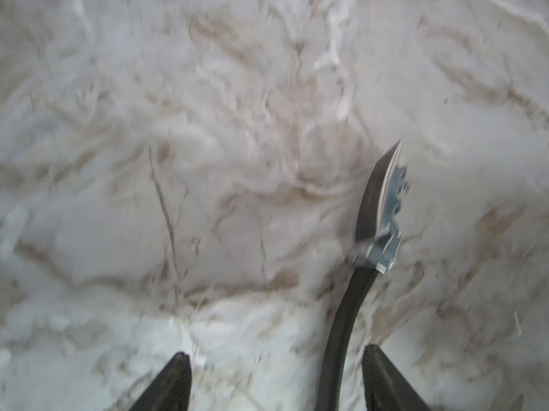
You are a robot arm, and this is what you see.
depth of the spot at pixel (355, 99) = 9.1 inches.
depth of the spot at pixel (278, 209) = 7.8 inches.
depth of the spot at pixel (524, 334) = 8.2 inches.
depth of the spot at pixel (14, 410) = 5.6 inches.
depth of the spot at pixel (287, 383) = 6.7 inches.
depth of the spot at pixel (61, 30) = 7.9 inches.
